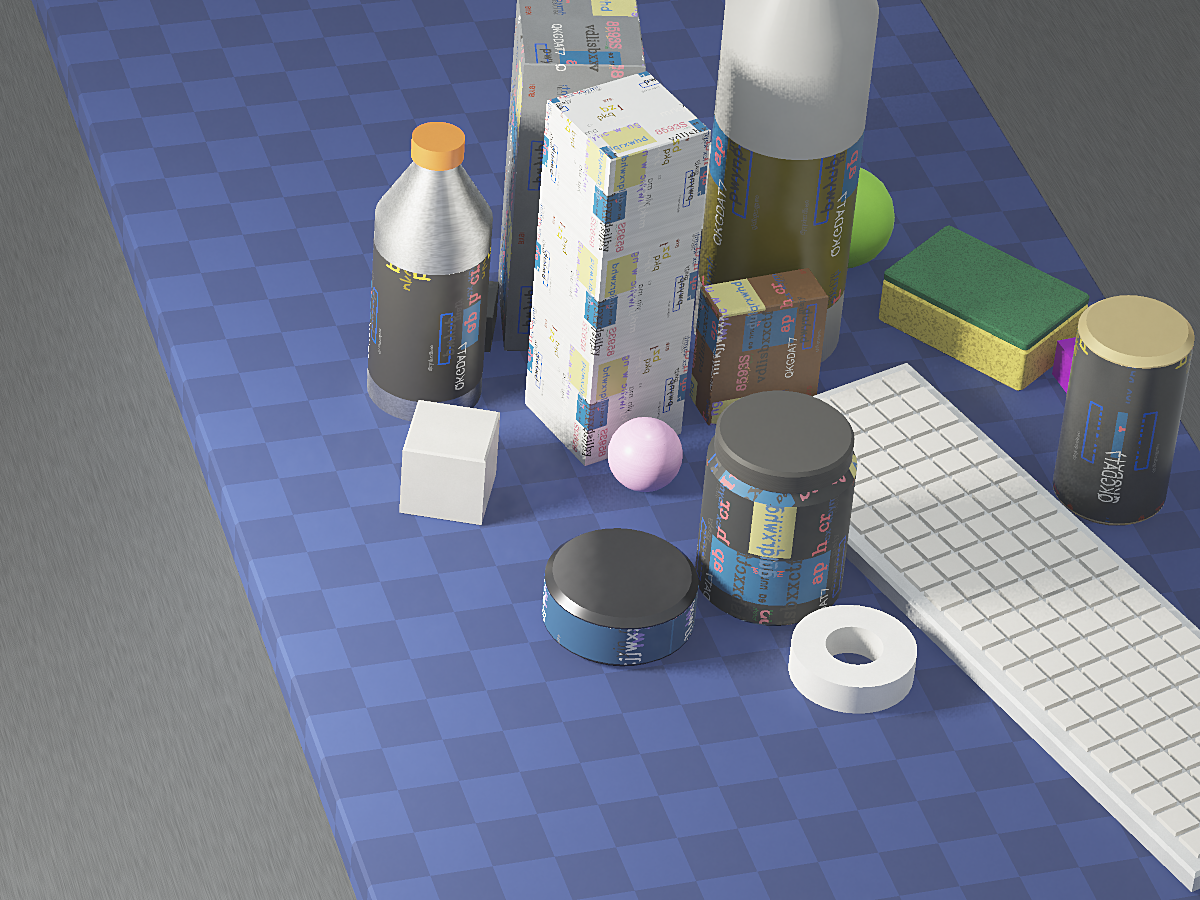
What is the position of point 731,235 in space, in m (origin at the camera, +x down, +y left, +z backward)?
(-0.125, -0.077, -2.781)

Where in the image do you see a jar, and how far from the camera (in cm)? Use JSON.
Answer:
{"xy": [776, 508], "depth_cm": 258.9}

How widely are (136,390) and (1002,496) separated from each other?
1405 mm

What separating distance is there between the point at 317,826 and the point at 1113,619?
1.077m

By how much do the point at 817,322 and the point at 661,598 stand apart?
242 mm

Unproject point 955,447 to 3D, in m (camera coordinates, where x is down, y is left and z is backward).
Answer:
(-0.001, -0.206, -2.762)

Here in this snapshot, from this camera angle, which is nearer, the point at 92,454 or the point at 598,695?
the point at 598,695

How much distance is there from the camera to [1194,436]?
4035 millimetres

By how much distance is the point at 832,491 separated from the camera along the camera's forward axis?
259.8 cm

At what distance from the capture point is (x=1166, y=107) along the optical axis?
4426 millimetres

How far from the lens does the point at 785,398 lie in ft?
8.632

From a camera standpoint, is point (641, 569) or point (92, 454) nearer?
point (641, 569)

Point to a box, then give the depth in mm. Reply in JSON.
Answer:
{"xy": [615, 261], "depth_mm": 2664}

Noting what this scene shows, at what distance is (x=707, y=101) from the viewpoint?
3.053m

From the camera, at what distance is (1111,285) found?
4.198 metres

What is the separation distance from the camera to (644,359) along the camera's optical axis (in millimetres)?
2724

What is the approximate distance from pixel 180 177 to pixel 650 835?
643 mm

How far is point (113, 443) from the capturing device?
154.65 inches

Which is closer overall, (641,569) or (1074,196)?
(641,569)
